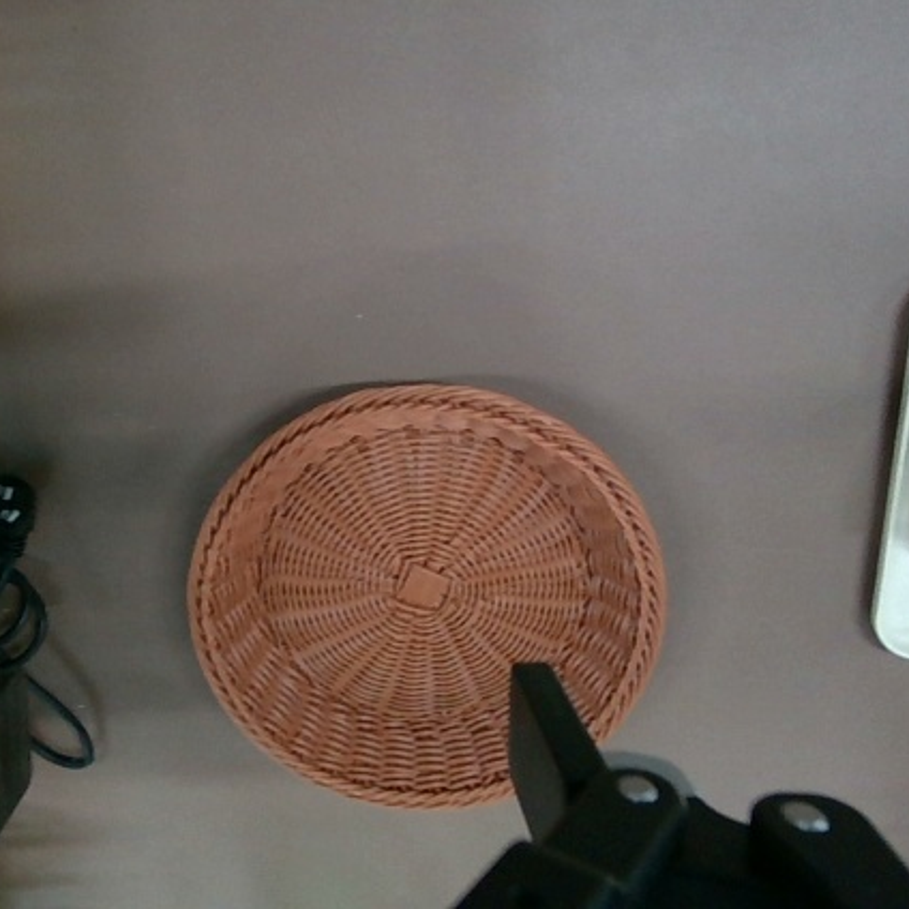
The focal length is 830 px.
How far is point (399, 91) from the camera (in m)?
0.478
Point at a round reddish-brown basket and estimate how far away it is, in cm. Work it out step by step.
Position in the image: (421, 539)
Edges: (226, 707), (624, 479)
Size in the image = √((624 − 226)² + (707 − 479)²) = 459 px
True size ≈ 29.0 cm
Depth = focal length × true size ÷ size in the image = 830 × 29.0 ÷ 459 = 52.4 cm
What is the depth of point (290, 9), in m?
0.468
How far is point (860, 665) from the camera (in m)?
0.572
